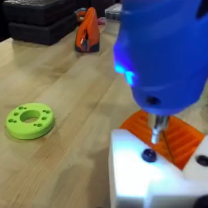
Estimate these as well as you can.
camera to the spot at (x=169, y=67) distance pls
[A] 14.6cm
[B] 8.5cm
B
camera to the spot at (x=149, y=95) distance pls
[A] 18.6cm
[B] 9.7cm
B
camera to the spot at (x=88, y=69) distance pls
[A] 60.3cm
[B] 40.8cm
A
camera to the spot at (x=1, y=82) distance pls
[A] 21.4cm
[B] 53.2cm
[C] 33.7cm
B
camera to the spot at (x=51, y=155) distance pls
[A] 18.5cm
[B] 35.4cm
B
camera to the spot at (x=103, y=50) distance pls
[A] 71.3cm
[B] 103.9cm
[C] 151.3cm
A
